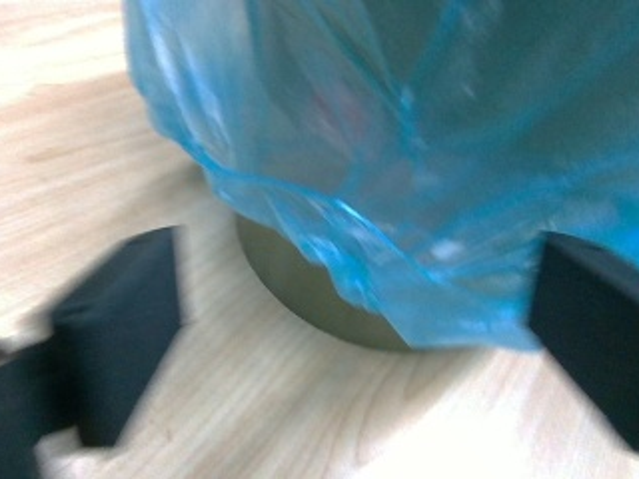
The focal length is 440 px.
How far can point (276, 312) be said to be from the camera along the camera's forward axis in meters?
0.212

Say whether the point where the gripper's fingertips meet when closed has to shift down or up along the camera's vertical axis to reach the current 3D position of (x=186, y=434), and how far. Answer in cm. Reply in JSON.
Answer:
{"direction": "down", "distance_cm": 6.7}

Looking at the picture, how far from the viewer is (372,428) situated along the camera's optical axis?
187mm

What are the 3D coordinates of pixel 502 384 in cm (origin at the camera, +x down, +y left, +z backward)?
(7.4, -9.3, -22.0)

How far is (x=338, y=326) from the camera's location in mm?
201

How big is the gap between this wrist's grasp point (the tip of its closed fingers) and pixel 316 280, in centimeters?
7.5

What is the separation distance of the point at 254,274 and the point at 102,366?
0.161 m

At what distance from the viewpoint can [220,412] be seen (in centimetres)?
17.4

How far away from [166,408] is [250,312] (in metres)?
0.057

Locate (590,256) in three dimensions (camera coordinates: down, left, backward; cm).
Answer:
(0.3, -5.0, -8.1)

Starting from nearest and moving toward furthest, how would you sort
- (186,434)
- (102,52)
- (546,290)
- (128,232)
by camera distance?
(546,290), (186,434), (128,232), (102,52)

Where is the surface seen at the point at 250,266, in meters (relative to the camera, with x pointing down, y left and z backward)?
(0.014, 0.036, -0.226)

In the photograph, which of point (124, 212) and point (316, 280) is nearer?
point (316, 280)

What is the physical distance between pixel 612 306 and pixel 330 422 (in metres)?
0.138

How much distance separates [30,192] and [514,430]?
26.5cm

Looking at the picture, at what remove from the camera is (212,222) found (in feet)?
0.780

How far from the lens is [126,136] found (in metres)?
0.264

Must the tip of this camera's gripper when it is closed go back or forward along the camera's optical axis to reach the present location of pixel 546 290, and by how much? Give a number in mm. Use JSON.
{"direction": "back", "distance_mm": 26}

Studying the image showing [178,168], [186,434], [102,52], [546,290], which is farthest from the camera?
[102,52]

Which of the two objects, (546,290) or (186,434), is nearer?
(546,290)

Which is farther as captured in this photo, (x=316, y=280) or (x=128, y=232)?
(x=128, y=232)

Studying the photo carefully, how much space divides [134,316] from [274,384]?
5.06 inches

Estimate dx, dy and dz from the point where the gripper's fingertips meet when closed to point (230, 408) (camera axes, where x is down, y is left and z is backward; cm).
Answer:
(6.1, 4.5, -6.3)

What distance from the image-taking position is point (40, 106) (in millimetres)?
260

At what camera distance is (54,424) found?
0.061 m

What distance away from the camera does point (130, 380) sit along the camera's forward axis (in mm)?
69
